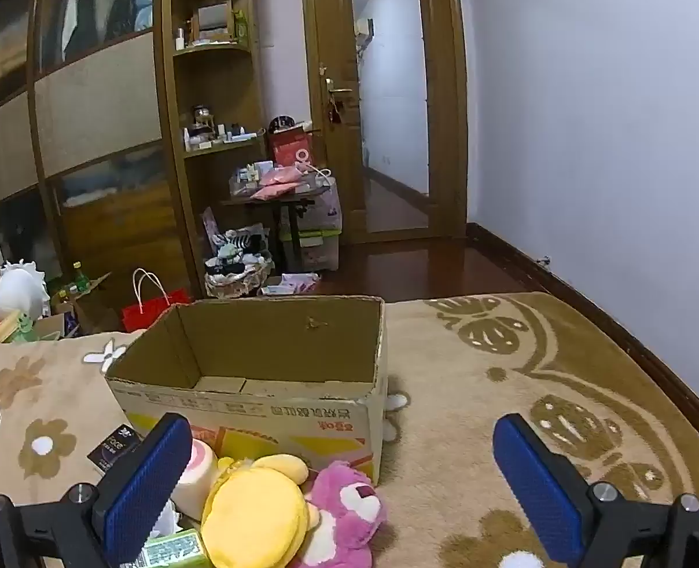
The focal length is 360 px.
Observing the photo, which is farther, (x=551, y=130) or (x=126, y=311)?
(x=551, y=130)

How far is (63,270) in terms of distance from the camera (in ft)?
4.347

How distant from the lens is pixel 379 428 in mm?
270

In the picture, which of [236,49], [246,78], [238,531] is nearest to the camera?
[238,531]

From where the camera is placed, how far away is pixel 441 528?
22.7 centimetres

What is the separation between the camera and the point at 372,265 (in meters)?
1.913

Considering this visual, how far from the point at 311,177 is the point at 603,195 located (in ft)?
3.726

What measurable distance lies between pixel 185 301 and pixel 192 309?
2.381ft

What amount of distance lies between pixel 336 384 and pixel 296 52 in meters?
1.881

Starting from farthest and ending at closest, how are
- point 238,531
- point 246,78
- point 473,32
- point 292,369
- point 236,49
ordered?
point 473,32, point 246,78, point 236,49, point 292,369, point 238,531

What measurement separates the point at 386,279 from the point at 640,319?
3.869 ft

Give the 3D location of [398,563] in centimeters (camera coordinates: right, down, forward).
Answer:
(3.8, 20.6, 20.4)

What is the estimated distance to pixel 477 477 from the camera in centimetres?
26.7

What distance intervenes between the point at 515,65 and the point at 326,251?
1375mm

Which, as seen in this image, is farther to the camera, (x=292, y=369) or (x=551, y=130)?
(x=551, y=130)

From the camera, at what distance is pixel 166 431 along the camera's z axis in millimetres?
81

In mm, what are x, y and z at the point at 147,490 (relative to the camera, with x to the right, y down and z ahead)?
(-48, 48, 64)

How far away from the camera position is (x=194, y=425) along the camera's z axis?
26.5 cm

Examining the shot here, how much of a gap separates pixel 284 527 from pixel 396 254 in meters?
1.925

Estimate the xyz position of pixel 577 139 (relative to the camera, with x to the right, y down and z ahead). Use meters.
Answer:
(0.914, -0.604, 1.145)

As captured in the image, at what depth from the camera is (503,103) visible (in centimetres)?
160.1

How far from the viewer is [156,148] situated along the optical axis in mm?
1282
